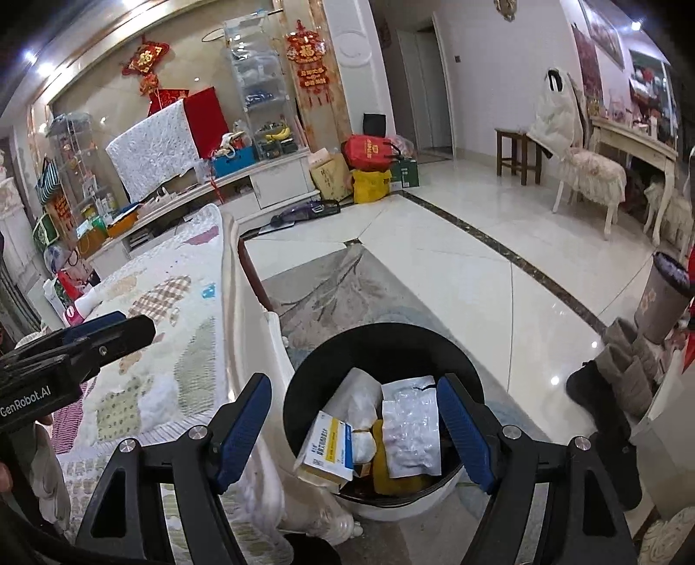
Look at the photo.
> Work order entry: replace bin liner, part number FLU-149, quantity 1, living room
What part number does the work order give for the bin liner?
The part number for the bin liner is FLU-149.
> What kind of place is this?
A living room in a home
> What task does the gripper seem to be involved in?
Putting trash in a bin
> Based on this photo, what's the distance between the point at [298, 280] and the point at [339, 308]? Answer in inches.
12.1 in
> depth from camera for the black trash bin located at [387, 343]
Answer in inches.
13.1 in
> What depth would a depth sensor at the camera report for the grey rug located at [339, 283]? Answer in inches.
44.5 in
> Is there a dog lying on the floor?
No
